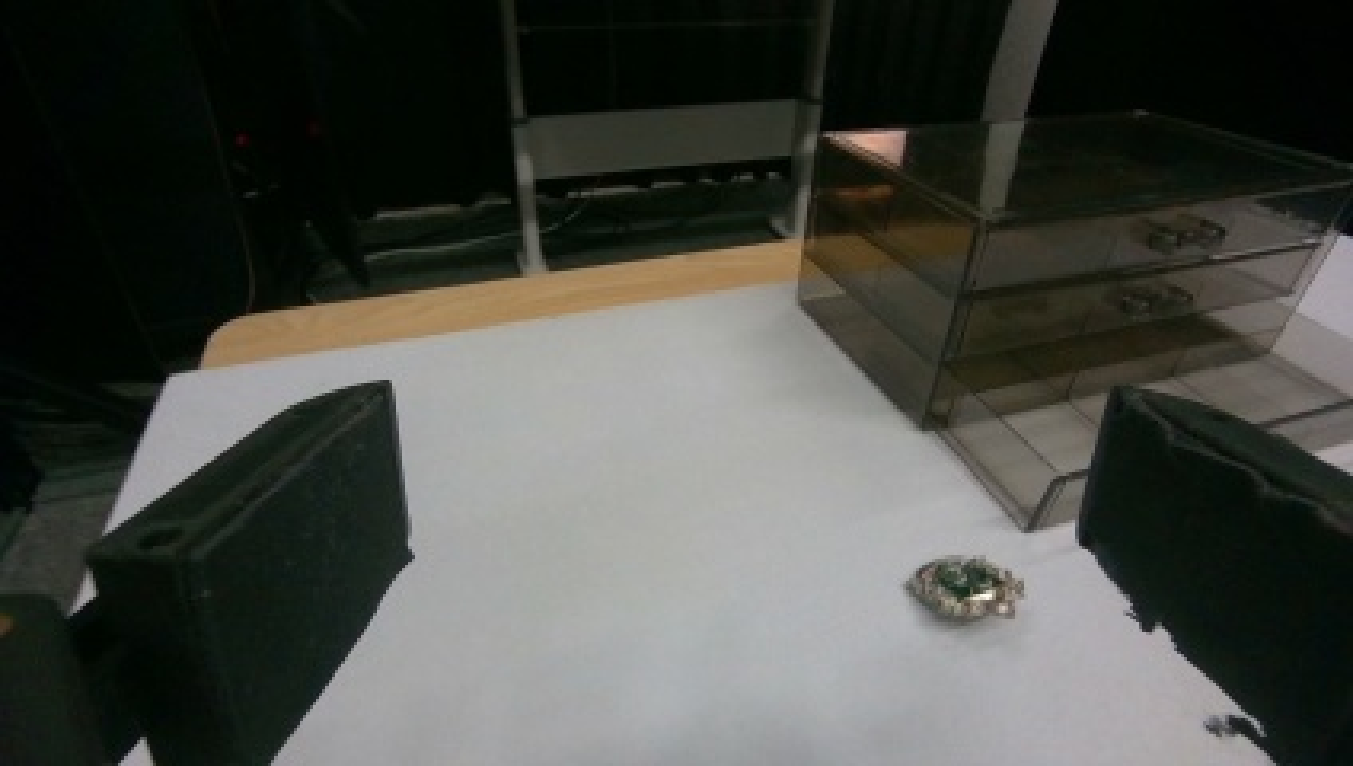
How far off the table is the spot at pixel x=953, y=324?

About 6.1 cm.

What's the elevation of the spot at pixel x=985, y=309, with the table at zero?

About 6.5 cm.

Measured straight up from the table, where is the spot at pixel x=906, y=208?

About 9.5 cm.

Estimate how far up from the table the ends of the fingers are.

About 13.6 cm.

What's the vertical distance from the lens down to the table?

About 20.7 cm.

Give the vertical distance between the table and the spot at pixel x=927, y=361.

About 3.8 cm.

